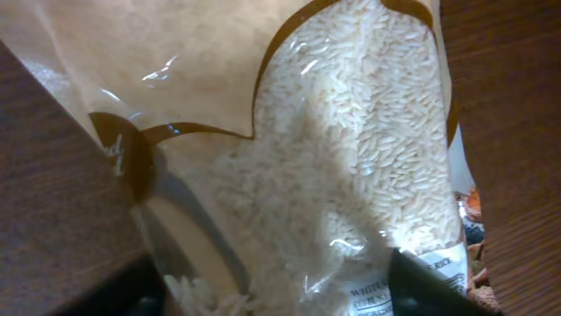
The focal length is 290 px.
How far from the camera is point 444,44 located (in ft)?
0.402

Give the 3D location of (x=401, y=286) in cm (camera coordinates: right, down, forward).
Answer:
(3.7, 3.9, 8.4)

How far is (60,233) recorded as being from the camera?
93mm

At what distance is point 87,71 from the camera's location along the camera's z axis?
0.294ft

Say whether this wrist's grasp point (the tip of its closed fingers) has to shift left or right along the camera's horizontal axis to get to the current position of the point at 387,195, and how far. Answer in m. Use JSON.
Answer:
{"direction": "right", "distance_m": 0.035}

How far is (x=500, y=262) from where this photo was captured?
13.2 cm

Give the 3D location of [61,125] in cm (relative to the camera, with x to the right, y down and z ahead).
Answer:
(-7.1, -1.0, 9.2)

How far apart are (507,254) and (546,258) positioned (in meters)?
0.024

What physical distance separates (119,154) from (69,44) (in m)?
0.037

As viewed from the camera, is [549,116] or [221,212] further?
[549,116]

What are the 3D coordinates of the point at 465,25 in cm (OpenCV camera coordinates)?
(8.3, -5.8, 12.4)

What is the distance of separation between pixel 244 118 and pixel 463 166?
0.096 m

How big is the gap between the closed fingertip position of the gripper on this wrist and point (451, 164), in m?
0.078

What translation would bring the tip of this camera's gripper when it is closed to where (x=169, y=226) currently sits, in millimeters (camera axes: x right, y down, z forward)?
(-36, -12, 1)

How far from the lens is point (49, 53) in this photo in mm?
88

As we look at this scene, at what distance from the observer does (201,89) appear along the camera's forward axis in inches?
3.72

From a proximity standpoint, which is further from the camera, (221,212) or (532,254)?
(532,254)

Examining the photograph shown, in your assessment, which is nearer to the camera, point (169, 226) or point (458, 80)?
point (169, 226)

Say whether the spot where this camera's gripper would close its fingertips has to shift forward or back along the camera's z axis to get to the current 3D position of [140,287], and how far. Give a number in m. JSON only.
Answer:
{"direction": "back", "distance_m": 0.017}

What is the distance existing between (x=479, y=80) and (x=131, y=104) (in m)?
0.144

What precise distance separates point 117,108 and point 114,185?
1.03 inches

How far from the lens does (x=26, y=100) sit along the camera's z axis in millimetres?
90

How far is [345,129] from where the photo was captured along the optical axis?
89 millimetres

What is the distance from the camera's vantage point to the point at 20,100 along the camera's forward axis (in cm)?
8.9

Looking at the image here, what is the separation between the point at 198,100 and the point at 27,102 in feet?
0.176
